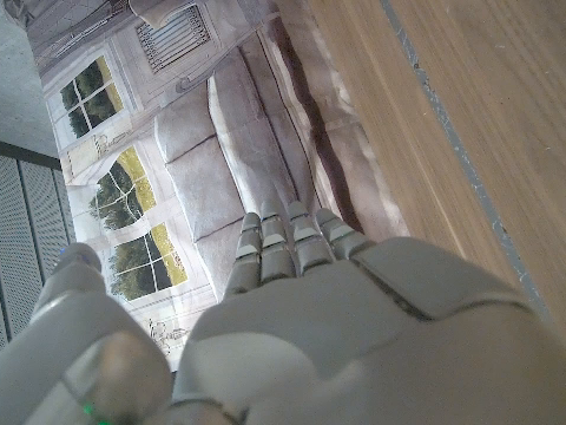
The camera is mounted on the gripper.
Not the pixel distance, the real one: how far is pixel (44, 84) from pixel (506, 151)?
A) 33.5 centimeters B) 62.7 centimeters C) 220.0 centimeters D) 117.5 centimeters
Answer:
D)
Not the pixel distance, the real one: how far is pixel (189, 198) from pixel (215, 63)?
A) 52.7 centimeters B) 33.5 centimeters
Answer:
B)
Not the pixel distance, the real one: how far is pixel (527, 226) from pixel (65, 61)?
A) 48.1 centimeters B) 74.6 centimeters C) 115.8 centimeters D) 179.7 centimeters
Answer:
C)
Of the two, pixel (527, 226) and pixel (44, 84), which is closest to the camera?
A) pixel (44, 84) B) pixel (527, 226)
Answer:
B)
Seen from the camera, which is farther off, pixel (215, 63) or pixel (506, 151)?
A) pixel (215, 63) B) pixel (506, 151)
Answer:
A)
What is the distance between the camera and pixel (31, 136)?
A) 94.7 centimeters B) 47.6 centimeters C) 133.6 centimeters D) 67.2 centimeters
Answer:
C)
When you look at this photo, can you tell me which of the two, pixel (189, 198) or pixel (65, 61), is positioned farther away from the camera that took it?
A) pixel (65, 61) B) pixel (189, 198)
Answer:
A)
